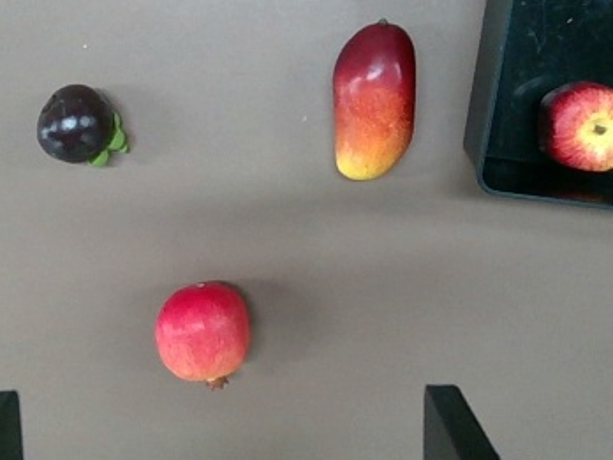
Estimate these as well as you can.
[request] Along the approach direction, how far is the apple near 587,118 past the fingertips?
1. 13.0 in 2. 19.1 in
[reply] 1
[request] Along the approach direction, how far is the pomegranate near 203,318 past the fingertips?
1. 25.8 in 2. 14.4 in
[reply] 2
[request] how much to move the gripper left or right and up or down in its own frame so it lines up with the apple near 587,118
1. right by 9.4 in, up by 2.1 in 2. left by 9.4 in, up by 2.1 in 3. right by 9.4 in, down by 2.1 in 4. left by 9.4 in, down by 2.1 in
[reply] 1
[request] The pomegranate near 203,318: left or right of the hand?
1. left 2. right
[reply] 1
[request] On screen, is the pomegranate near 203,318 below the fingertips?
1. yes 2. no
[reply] 2
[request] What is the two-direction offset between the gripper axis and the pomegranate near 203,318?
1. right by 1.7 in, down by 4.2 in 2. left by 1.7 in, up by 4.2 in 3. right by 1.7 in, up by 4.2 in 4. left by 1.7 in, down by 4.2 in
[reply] 4
